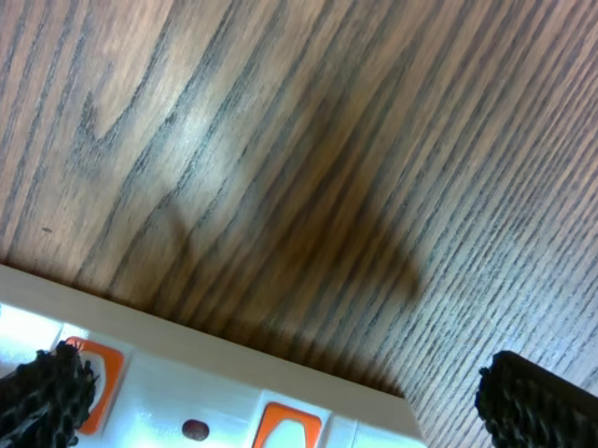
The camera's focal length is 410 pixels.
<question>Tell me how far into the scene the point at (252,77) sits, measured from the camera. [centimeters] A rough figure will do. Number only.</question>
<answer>11</answer>
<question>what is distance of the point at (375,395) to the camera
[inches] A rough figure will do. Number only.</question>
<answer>5</answer>
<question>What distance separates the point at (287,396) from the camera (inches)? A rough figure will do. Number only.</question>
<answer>4</answer>
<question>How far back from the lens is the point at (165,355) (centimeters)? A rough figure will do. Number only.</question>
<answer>10</answer>
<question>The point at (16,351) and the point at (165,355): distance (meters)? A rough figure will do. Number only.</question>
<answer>0.04</answer>
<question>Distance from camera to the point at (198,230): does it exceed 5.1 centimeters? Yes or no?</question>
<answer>Yes.</answer>
